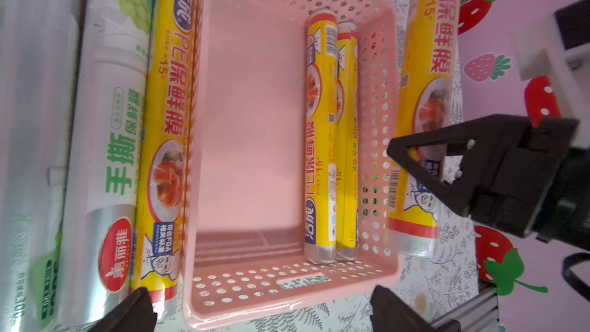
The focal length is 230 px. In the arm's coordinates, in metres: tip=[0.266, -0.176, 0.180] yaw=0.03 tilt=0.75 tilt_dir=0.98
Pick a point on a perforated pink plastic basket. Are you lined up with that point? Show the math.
Perforated pink plastic basket: pixel (286, 286)
Going straight down, the gripper lands at: (199, 239)
Gap right in the image ≈ 0.076 m
Gap up in the image ≈ -0.042 m
Image right, in the arm's axes = (cos(yaw), sin(yaw)) = (cos(0.03), sin(0.03)) = (1.000, 0.030)
Image up, in the arm's axes = (-sin(yaw), cos(yaw)) = (-0.030, 1.000)
Move = gap right · image right + gap up · image up = 0.076 · (1.000, 0.030) + (-0.042) · (-0.030, 1.000) = (0.077, -0.040) m
New position = tip + move = (0.266, -0.176) + (0.077, -0.040) = (0.343, -0.216) m
Length of the move = √(0.077² + (-0.040)²) = 0.087 m
Lined up (within 0.02 m)? 0.087 ≥ 0.02, so no
